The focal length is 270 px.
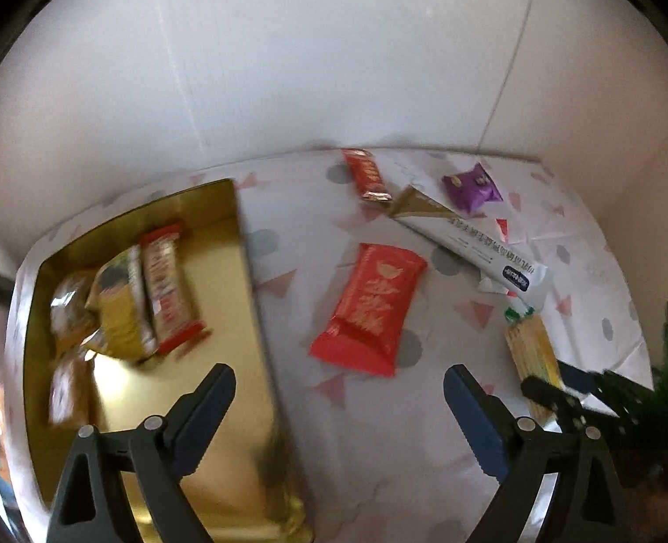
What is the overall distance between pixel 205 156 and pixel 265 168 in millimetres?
88

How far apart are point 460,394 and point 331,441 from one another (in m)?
0.114

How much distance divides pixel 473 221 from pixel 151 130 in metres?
0.382

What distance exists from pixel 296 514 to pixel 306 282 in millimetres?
183

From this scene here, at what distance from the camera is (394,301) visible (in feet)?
0.603

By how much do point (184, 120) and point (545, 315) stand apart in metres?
0.441

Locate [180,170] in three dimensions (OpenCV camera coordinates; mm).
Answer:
(-202, -136, 295)

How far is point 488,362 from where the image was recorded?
0.186 m

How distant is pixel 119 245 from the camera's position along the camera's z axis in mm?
218

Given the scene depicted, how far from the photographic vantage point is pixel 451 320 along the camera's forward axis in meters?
0.204

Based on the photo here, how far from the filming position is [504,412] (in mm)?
65

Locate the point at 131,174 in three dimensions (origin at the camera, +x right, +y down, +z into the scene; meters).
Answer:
(-0.274, -0.136, 0.271)

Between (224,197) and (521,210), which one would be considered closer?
(224,197)

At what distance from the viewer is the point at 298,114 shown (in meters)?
0.272

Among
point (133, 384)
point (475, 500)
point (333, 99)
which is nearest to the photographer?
point (475, 500)

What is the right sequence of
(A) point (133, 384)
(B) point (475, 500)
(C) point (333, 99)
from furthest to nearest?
1. (C) point (333, 99)
2. (A) point (133, 384)
3. (B) point (475, 500)

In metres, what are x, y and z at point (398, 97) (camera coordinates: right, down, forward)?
(0.075, -0.208, 0.265)

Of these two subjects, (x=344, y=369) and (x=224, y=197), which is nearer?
(x=344, y=369)

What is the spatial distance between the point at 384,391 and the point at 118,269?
0.257m

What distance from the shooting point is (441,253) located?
0.236 metres

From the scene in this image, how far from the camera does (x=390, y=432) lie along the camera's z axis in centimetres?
16.2

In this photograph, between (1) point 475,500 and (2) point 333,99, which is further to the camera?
(2) point 333,99

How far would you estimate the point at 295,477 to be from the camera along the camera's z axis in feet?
0.475
